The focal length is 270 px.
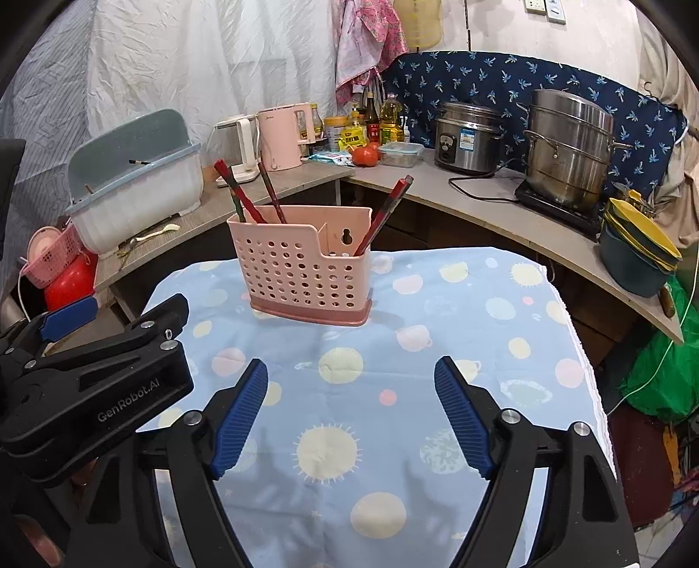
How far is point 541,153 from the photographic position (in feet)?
1.732

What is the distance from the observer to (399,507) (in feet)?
0.627

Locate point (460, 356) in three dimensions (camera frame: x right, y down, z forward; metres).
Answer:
(0.135, 0.077, 0.311)

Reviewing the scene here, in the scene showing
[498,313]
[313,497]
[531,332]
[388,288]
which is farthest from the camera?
[388,288]

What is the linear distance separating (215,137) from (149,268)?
1.806 feet

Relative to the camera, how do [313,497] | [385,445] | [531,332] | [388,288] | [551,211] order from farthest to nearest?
[551,211]
[388,288]
[531,332]
[385,445]
[313,497]

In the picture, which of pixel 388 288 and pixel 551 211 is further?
pixel 551 211

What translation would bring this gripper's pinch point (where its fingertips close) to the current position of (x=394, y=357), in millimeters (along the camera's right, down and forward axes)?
(51, 41, 193)

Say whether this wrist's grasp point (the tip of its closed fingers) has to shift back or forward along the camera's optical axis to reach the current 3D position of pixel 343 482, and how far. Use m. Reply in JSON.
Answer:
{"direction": "forward", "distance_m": 0.088}

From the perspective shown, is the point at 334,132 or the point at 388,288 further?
the point at 334,132

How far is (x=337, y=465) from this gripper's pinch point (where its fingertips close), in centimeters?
16.9

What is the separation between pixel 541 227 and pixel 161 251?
35.90 inches

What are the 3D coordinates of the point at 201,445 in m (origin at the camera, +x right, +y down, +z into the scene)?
(-0.043, 0.044, 0.060)

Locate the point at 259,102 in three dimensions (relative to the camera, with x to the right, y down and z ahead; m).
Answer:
(-0.360, -0.746, 0.819)

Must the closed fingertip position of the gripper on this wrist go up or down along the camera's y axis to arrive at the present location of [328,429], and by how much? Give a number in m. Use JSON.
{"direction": "down", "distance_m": 0.107}

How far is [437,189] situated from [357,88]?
789 mm

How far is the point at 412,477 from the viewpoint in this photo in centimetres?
21.4

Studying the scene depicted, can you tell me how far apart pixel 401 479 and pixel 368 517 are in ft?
0.166

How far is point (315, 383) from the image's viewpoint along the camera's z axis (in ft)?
0.999

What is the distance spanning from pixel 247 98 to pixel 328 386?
40.86 inches

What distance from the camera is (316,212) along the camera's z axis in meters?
0.347

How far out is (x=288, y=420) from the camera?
27.0cm

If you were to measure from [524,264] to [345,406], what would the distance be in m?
0.391

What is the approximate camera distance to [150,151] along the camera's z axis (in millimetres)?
561

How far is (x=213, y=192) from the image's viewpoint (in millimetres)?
737

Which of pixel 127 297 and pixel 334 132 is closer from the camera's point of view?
pixel 127 297

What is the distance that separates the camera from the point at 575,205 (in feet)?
1.748
